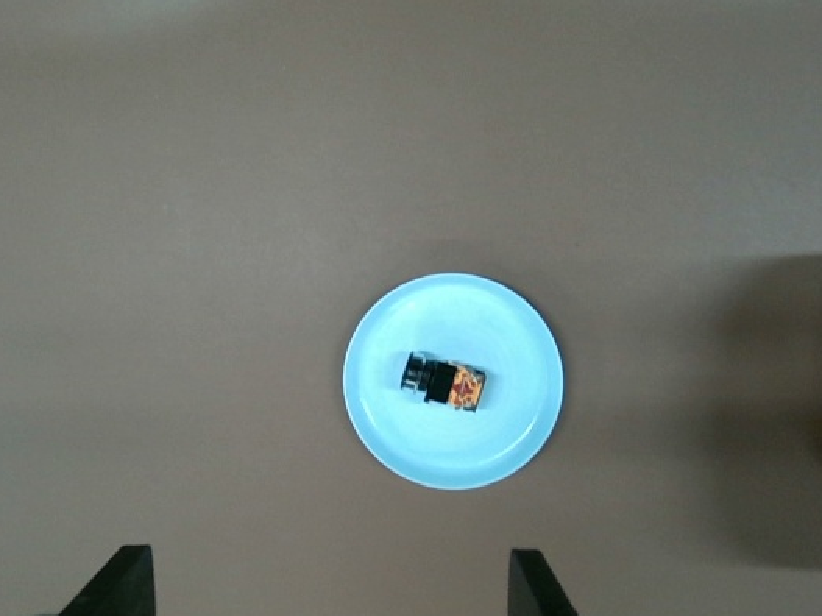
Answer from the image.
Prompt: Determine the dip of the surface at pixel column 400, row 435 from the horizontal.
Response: ~8 deg

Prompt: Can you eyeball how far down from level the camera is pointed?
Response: ~83 deg

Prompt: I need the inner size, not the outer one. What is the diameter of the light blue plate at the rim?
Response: ~17.4 centimeters

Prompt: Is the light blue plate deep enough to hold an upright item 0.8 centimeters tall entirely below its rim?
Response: yes

